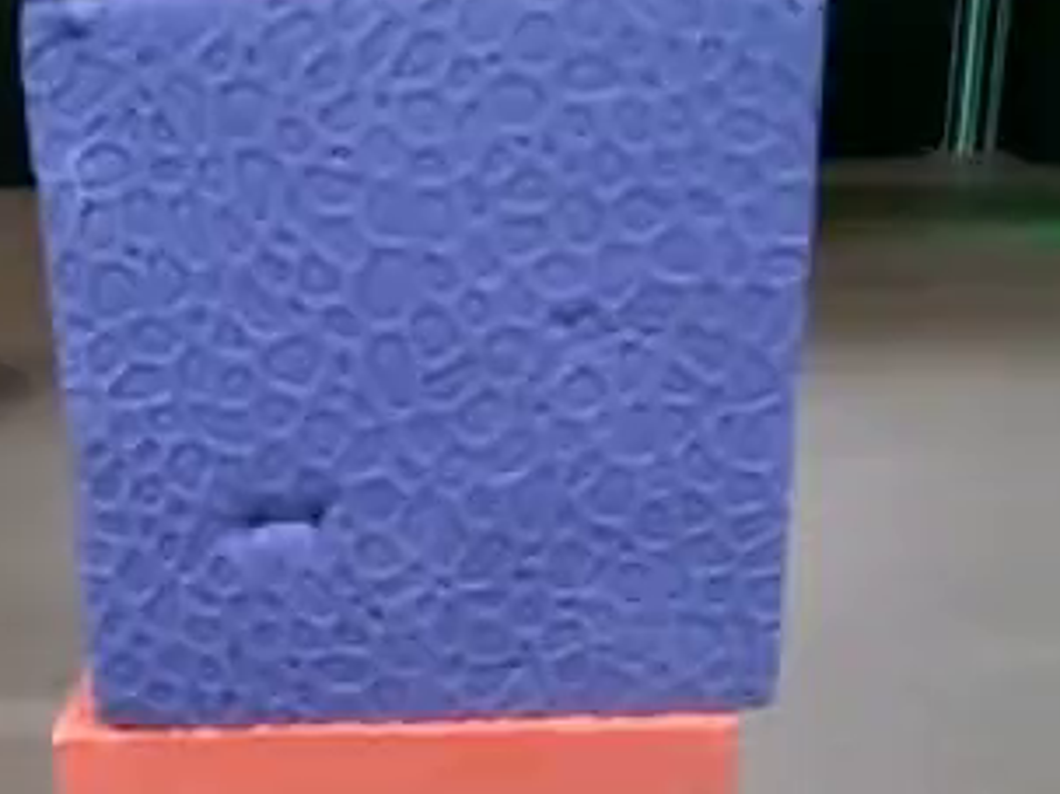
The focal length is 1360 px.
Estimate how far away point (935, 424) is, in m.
0.432
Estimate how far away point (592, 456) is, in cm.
11.1
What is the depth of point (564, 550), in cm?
11.4
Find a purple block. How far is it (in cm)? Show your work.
Pixel: (432, 264)
Edge pixels: (61, 359), (799, 340)
Apparent size = sqrt((799 - 61)^2 + (359 - 340)^2) = 738 px
Actual size: about 5.8 cm
Depth = focal length * actual size / apparent size = 1360 * 5.8 / 738 = 10.7 cm
